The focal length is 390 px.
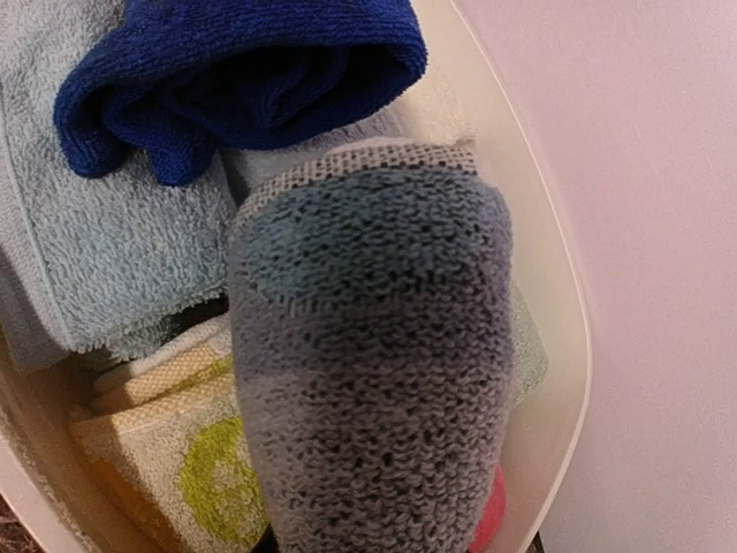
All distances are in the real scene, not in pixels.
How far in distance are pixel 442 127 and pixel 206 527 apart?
205 mm

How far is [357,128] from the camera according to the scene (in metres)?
0.136

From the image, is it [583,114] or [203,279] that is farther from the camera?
[583,114]

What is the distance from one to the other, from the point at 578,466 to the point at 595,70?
0.997 feet

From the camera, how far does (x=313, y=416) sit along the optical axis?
57 millimetres

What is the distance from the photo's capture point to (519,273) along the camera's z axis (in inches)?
9.25

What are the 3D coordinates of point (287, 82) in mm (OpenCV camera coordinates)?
(-17, -48, 88)

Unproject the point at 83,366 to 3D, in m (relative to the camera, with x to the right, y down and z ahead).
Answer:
(-0.074, 0.024, 0.087)

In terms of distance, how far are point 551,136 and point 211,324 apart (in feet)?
0.724

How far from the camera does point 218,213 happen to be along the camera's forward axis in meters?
0.102

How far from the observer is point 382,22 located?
0.072 metres

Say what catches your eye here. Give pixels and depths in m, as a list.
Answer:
- blue towel (241, 69): 0.088 m
- white tub (517, 173): 0.227 m
- rolled grey towel (369, 357): 0.056 m

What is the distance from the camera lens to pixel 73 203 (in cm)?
7.6

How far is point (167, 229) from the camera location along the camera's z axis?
0.090 m

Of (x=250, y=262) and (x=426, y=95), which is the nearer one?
(x=250, y=262)

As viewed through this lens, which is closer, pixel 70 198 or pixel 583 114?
pixel 70 198

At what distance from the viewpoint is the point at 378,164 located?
0.060 meters

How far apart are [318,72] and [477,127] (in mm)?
166
